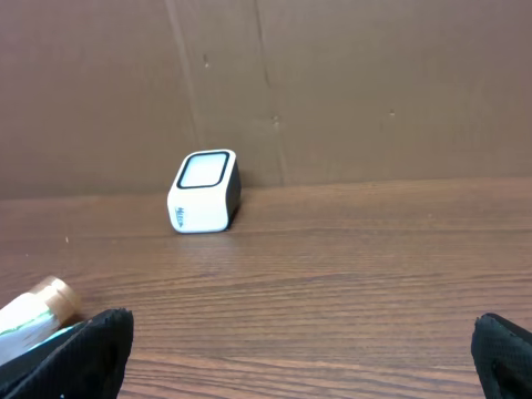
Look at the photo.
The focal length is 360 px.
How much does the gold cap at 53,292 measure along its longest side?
4.5 centimeters
